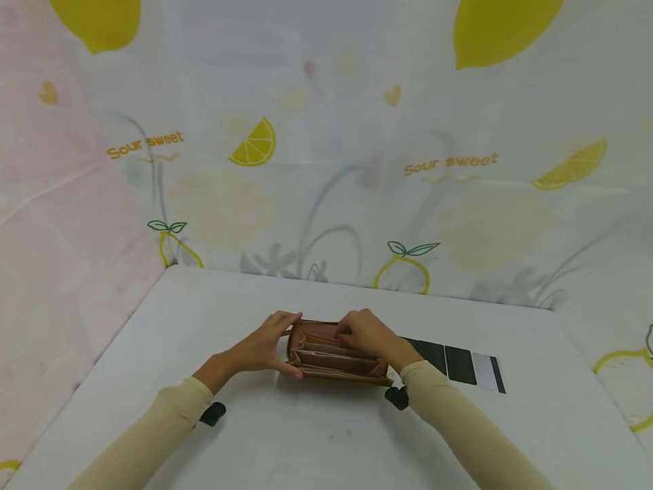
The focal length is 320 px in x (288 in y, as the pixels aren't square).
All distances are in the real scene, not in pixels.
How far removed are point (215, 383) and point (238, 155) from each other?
447 millimetres

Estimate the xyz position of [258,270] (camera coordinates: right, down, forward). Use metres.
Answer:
(-0.174, 0.070, 0.803)

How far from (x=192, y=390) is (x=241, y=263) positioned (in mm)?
401

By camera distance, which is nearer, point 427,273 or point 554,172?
point 554,172

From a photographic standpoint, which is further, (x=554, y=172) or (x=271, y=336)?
(x=554, y=172)

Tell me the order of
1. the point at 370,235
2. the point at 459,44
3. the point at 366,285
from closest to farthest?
the point at 459,44, the point at 370,235, the point at 366,285

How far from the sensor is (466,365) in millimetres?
650

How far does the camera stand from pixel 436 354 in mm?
671

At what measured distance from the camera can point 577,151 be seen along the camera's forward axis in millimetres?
564

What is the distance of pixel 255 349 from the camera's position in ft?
1.657

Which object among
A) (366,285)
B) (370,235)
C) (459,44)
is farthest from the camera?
(366,285)

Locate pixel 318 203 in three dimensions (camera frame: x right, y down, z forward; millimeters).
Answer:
(-18, -97, 672)

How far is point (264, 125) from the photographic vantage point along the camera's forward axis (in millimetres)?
571

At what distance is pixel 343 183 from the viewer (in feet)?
2.100

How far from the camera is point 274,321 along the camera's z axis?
1.840ft

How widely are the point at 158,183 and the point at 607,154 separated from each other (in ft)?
2.762

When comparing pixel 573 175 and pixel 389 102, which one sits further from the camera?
pixel 573 175

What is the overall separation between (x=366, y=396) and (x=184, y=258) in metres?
0.558

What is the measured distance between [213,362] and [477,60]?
64.0cm

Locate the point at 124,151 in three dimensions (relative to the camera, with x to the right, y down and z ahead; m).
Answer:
(-0.399, -0.206, 0.610)

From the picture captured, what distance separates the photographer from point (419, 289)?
2.622ft

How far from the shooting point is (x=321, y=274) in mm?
795

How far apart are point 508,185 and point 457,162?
0.110 m
